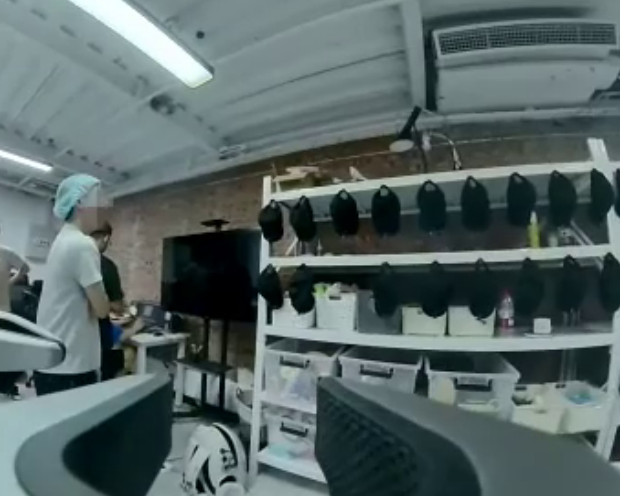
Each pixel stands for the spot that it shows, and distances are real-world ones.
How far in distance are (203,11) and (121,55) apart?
79.7 cm

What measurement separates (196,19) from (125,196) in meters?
3.103

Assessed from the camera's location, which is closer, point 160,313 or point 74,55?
point 74,55

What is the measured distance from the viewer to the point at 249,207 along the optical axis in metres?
2.612

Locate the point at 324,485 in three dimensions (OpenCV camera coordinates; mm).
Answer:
(166, 1512, 1481)

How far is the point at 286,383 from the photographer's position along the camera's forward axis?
1564mm

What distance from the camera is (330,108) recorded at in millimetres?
2473

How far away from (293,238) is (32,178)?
4.437m

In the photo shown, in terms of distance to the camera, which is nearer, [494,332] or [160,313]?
[494,332]

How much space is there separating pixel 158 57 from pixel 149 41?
0.127 metres

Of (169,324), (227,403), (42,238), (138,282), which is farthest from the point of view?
(42,238)

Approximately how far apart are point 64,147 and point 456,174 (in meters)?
4.206

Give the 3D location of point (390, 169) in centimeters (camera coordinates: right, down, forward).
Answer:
(66.1, -62.6, 221.6)

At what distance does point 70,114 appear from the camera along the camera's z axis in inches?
78.68

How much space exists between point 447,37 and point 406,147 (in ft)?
2.343

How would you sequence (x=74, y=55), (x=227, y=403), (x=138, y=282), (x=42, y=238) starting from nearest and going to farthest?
(x=74, y=55), (x=227, y=403), (x=138, y=282), (x=42, y=238)

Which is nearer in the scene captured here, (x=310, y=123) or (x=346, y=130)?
(x=346, y=130)

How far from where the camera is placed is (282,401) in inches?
60.75

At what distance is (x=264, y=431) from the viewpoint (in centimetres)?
163.9

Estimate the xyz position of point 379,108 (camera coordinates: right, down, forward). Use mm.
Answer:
(681, -1272, 2440)

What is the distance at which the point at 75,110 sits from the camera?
197.0cm

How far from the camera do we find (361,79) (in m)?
2.081

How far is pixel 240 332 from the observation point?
2438mm
